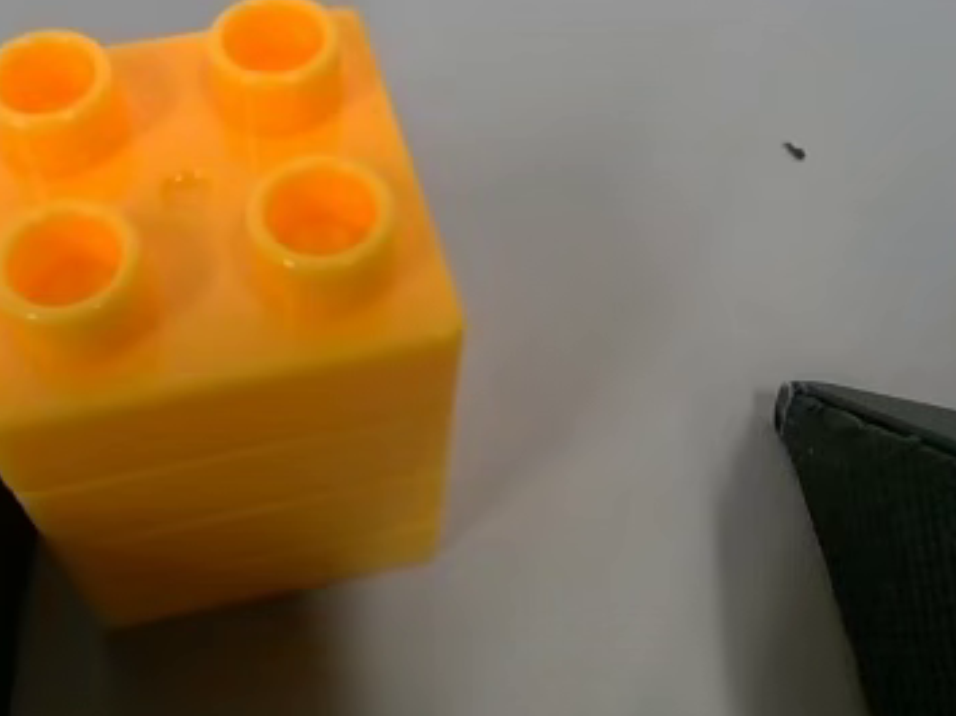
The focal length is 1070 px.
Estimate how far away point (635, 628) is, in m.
0.094
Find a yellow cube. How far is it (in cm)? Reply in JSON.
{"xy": [201, 317], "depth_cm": 6.9}
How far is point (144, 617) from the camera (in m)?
0.091
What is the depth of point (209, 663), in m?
0.092
